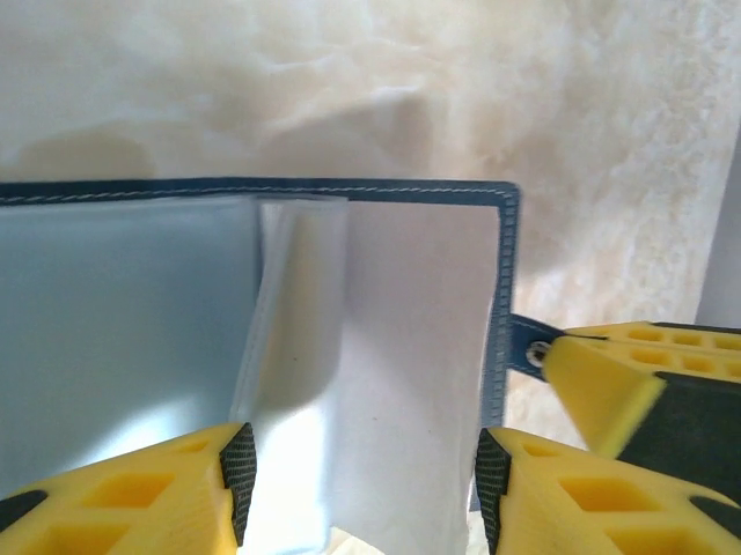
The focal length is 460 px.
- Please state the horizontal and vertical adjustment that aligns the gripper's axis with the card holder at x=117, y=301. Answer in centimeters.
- left by 6 centimetres; up by 2 centimetres
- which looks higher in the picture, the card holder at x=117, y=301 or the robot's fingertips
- the card holder at x=117, y=301
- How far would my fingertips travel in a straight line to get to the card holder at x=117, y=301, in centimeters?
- 7 centimetres
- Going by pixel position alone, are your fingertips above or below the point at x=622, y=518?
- above
